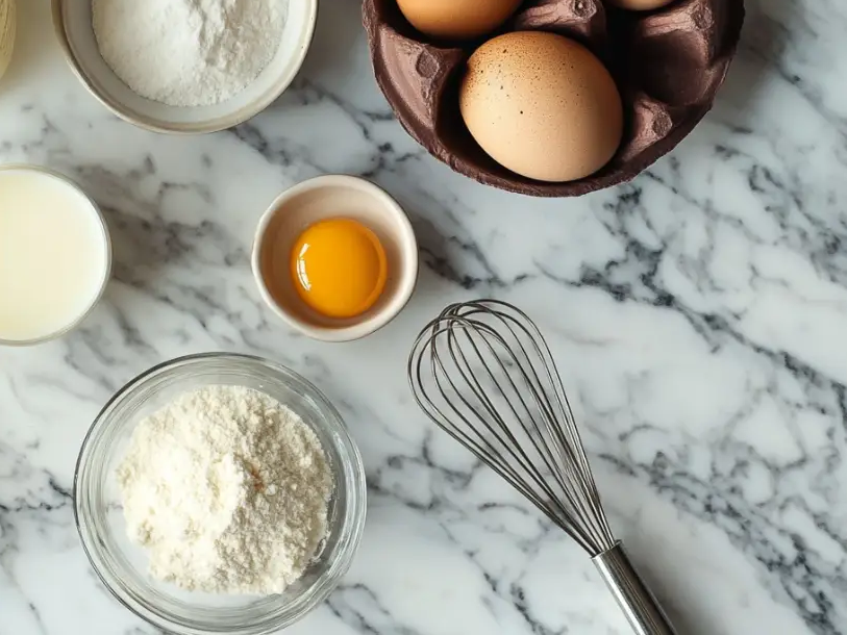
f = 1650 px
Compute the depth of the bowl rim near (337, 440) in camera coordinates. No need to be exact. ~23 inches.
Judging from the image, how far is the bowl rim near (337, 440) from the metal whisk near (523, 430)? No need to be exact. ~3 inches.
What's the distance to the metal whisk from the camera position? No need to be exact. ~24 inches.
